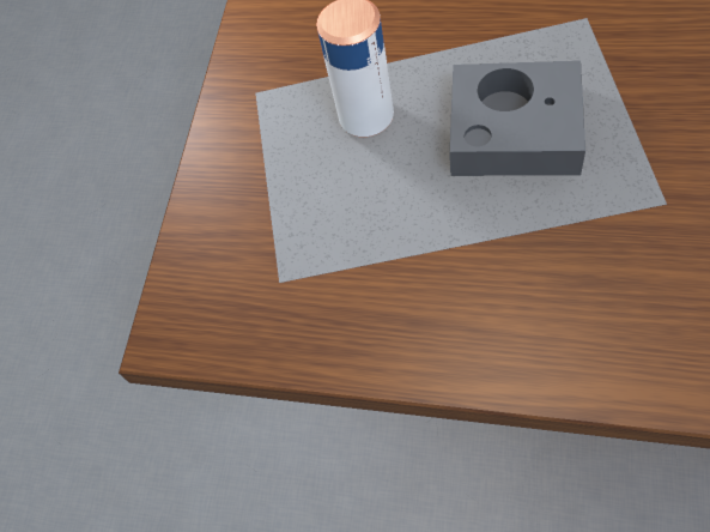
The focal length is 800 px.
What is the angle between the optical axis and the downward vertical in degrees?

29

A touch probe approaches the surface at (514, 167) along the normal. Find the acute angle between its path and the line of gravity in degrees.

90

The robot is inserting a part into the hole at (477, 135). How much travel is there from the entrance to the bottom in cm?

0.6

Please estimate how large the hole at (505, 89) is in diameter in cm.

4.9

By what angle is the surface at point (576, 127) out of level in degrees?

0

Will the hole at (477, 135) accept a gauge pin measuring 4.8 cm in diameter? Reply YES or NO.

NO

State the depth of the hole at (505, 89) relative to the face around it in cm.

3.3

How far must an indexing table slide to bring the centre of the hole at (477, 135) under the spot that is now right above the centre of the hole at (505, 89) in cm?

5.5

